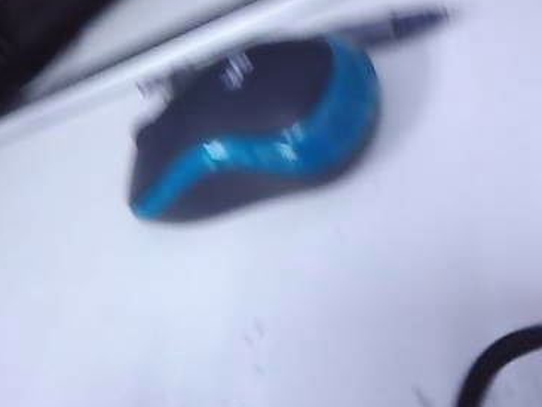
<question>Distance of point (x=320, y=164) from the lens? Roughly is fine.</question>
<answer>It's 20 cm away.</answer>
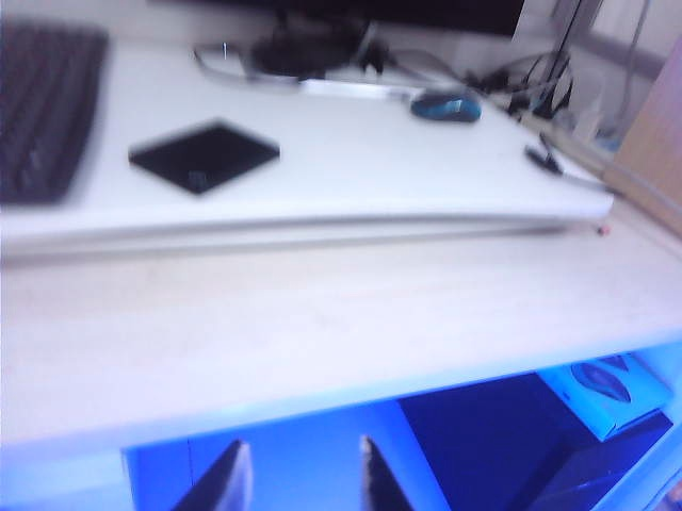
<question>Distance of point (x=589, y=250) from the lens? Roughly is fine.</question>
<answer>It's 56 cm away.</answer>
